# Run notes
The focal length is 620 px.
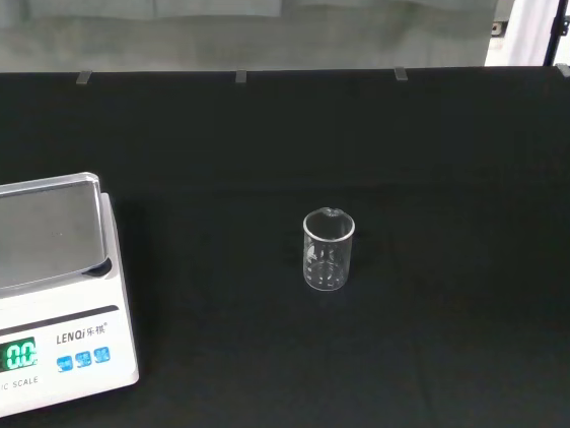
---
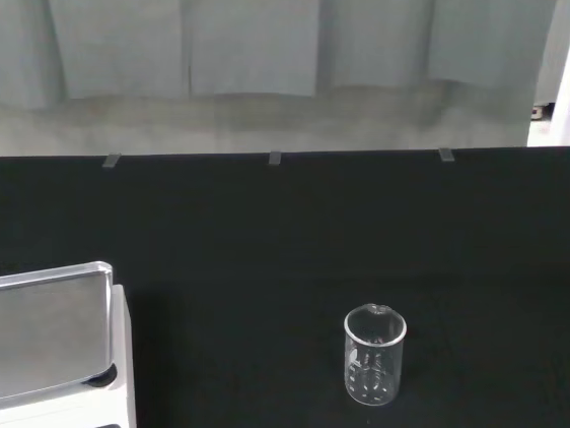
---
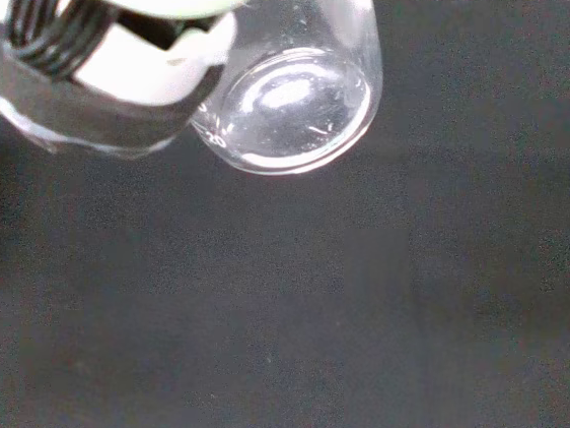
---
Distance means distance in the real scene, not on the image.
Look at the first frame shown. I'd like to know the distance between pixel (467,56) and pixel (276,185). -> About 23.7 inches apart.
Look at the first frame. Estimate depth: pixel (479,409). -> Close to 22.3 inches.
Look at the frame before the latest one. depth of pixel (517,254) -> It's 29.3 inches away.
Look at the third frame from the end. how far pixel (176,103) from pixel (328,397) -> roughly 22.3 inches
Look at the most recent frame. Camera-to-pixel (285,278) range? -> That's 15.8 inches.
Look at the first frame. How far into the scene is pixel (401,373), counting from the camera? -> Estimated at 23.4 inches.
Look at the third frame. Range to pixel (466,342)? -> The camera is 14.7 inches from pixel (466,342).
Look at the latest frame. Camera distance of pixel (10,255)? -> Approximately 16.0 inches.
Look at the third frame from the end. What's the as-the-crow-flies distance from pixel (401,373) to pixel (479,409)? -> My estimate is 2.9 inches.
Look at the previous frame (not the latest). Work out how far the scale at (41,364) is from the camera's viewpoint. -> The depth is 20.9 inches.
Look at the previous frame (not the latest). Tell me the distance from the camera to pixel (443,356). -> 23.9 inches.
